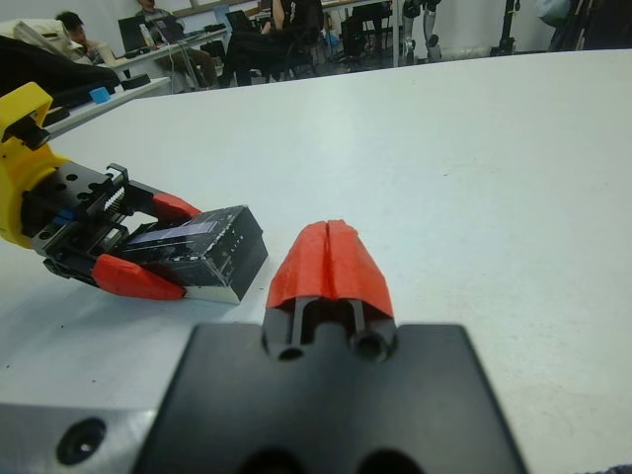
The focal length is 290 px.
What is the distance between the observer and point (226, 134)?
45.9 centimetres

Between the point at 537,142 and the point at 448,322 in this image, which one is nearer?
the point at 448,322

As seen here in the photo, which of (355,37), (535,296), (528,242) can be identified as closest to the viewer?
(535,296)

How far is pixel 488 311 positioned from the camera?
0.15 m

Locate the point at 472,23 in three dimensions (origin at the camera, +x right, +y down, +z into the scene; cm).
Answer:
(135.2, -214.2, 267.3)

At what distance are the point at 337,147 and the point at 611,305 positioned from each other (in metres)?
0.28

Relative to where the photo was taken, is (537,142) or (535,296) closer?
(535,296)

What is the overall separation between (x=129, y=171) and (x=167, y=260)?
12.51 inches

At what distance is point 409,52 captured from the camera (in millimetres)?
2747

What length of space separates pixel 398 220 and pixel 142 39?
108.50 inches

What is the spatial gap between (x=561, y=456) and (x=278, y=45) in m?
2.69

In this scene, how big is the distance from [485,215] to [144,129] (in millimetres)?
628

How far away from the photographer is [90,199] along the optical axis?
190 mm

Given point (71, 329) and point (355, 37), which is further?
point (355, 37)

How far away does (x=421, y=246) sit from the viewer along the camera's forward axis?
7.83 inches

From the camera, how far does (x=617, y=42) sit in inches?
65.95

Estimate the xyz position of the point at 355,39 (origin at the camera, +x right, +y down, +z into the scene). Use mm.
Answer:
(330, -2345, 3189)

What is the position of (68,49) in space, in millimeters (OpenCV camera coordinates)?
(-941, -754, 1039)

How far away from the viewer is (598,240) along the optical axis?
6.89 inches

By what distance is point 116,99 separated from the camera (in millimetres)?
883

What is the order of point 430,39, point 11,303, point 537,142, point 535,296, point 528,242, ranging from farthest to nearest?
point 430,39
point 537,142
point 11,303
point 528,242
point 535,296

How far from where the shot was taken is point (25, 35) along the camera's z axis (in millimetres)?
901

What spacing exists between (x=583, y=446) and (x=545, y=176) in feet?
0.66
